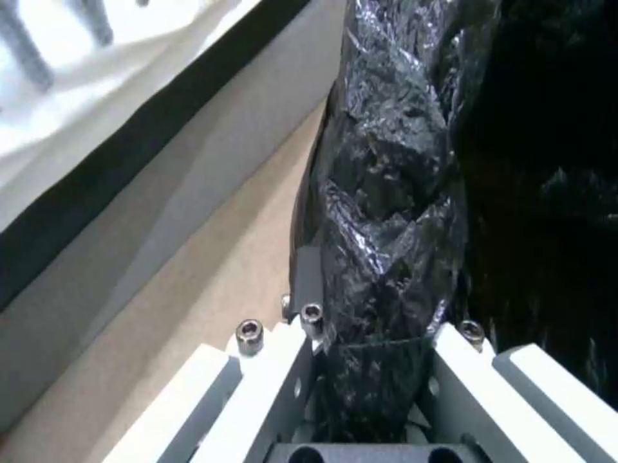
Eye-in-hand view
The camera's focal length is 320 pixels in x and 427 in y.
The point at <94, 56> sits 12.9 inches from the camera.
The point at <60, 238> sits 15.3 inches from the camera.
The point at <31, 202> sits 13.2 inches from the camera.
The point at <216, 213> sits 26.4 inches from the camera.
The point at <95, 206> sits 16.5 inches from the camera.
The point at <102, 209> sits 17.2 inches from the camera.
